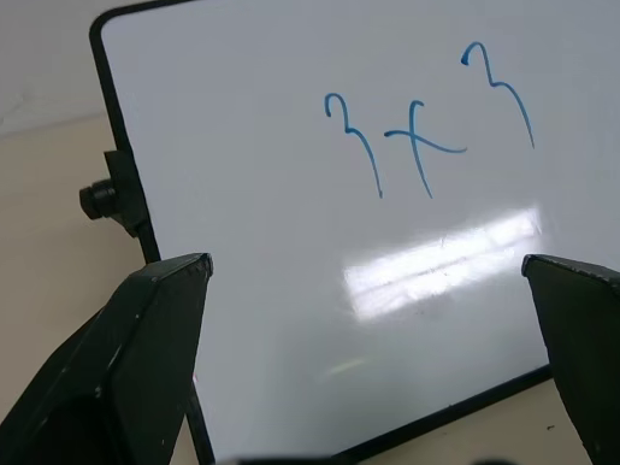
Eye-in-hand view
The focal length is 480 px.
Input: Camera distance of the spot at pixel column 228, row 19? Answer in cm. Just the number.
Output: 20.8
Input: Compute the depth of the spot at pixel column 342, row 216 in camera coordinates. Answer in cm. Just the number.
Output: 17.9
Input: Say how far the spot at pixel column 513, row 94 is from the spot at pixel column 186, row 236. Answer in cm. Just the number.
Output: 14.9
Input: Checking: how far is the spot at pixel column 322, row 117 from my camera right now? Answer in cm. Just the number.
Output: 19.3
Input: Measure the spot at pixel column 322, row 117 to the spot at pixel column 342, row 216, straight line. Answer in cm. Just the number.
Output: 4.4
Input: Find the distance between the spot at pixel column 271, row 33 and the camera. Answer in cm. Just the number.
Output: 20.7
Input: Which is at less depth: the spot at pixel column 513, row 94 or the spot at pixel column 186, row 236?
Output: spot at pixel column 186, row 236
Input: the depth at the spot at pixel column 444, row 248? Answer in cm. Just the number.
Output: 17.7
